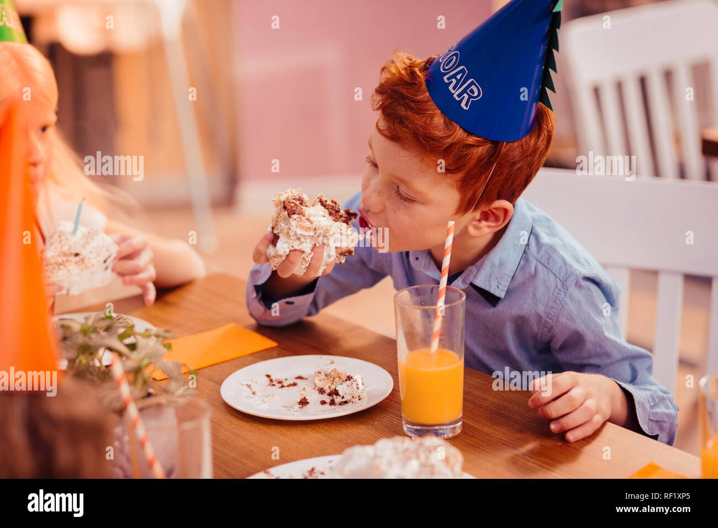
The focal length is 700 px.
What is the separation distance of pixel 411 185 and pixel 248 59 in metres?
3.35

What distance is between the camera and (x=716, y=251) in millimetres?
1244

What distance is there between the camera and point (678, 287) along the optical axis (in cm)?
130

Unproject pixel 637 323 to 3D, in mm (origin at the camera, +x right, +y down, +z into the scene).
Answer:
(1181, 252, 2986)

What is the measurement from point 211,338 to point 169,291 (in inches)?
10.3

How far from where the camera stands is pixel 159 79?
158 inches

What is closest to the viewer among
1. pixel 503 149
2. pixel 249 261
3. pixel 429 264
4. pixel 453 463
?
pixel 453 463

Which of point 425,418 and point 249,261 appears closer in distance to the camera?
point 425,418

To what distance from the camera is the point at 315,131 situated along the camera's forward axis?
14.4ft

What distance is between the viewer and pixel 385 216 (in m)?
1.15

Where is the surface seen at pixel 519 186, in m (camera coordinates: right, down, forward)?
(0.27, -0.13, 1.17)

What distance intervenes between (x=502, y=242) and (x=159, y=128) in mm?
3402

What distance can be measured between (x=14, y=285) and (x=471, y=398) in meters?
0.61

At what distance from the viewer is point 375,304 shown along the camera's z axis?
3246 millimetres

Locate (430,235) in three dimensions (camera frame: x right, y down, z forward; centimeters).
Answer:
(12, -5, 116)

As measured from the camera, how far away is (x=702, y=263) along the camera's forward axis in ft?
4.14

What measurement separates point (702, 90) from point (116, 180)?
3.22m

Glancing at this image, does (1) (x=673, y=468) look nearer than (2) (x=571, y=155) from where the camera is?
Yes

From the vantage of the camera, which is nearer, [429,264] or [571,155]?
[429,264]

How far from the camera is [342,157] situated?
14.8 feet

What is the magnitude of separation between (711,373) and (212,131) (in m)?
3.66

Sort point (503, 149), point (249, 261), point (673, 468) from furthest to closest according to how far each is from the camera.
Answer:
point (249, 261) → point (503, 149) → point (673, 468)

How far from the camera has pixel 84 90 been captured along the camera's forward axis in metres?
3.88
